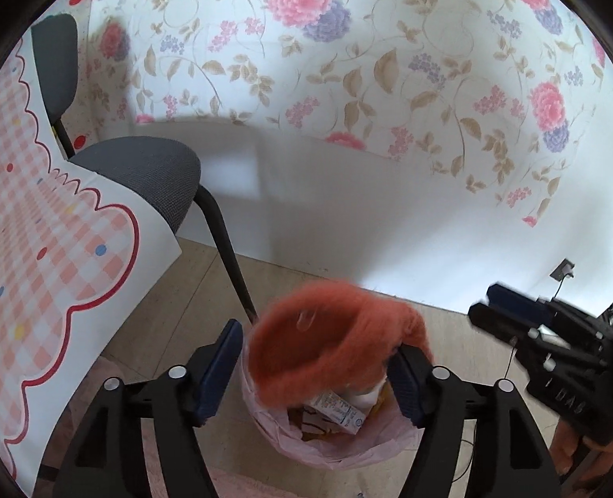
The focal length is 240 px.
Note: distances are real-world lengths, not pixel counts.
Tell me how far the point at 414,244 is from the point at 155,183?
549 mm

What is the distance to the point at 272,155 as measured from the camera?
48.1cm

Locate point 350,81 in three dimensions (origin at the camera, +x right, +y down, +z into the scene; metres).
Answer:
(0.074, -0.288, 0.339)

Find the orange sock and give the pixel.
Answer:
(329, 344)

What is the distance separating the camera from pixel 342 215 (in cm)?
55.1

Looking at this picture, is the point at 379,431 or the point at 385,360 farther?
the point at 379,431

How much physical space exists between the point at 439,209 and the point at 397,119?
0.217m

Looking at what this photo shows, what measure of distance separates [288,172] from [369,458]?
52.2 centimetres

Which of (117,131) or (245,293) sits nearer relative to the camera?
(245,293)

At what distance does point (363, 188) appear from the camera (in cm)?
48.8

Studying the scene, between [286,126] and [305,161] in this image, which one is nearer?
[286,126]

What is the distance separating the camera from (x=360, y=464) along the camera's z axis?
0.194 m

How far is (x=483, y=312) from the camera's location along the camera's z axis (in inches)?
4.63

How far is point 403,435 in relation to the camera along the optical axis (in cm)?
22.6

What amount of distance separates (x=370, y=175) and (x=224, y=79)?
0.353m

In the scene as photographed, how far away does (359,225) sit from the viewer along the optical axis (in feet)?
1.829

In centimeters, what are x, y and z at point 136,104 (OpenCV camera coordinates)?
(-42.6, -37.2, 41.9)

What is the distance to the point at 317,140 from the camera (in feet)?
1.430
